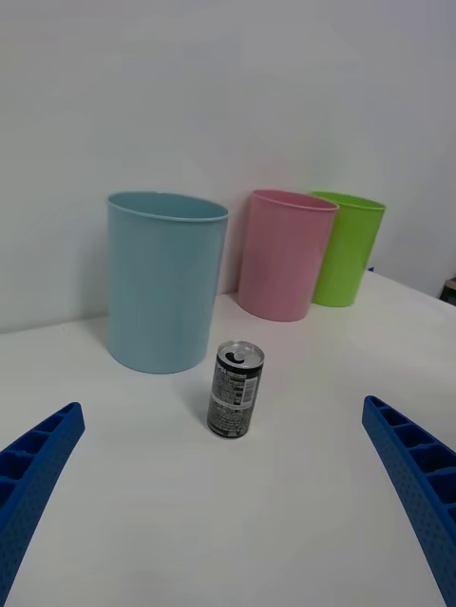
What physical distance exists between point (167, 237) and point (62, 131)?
0.23 metres

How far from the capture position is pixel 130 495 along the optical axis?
1.148ft

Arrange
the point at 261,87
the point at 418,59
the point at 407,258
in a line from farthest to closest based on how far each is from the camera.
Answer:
the point at 407,258 → the point at 418,59 → the point at 261,87

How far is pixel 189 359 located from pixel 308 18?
63.5 cm

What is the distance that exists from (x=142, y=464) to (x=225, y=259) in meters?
0.47

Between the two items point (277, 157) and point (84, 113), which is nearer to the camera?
point (84, 113)

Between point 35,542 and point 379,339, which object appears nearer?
point 35,542

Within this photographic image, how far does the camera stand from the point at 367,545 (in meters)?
0.33

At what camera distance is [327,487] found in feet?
1.26

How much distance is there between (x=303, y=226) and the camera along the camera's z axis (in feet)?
2.10

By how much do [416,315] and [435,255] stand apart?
602 millimetres

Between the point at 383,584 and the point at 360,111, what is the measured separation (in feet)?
2.81

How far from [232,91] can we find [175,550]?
654 millimetres

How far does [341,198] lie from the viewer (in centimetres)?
85.8

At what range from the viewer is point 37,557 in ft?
0.95

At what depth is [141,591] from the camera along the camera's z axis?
27.8 centimetres

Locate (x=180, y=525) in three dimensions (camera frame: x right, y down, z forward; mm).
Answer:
(-41, 196, 329)

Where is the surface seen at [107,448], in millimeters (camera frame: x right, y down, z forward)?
(-127, 153, 397)

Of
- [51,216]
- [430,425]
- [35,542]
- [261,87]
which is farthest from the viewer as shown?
[261,87]

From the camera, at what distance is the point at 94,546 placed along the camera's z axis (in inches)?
11.92

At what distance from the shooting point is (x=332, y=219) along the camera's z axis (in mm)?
660

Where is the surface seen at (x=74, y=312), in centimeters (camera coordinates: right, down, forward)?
(-25.2, 1.2, 61.7)

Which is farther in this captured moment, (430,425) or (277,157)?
(277,157)
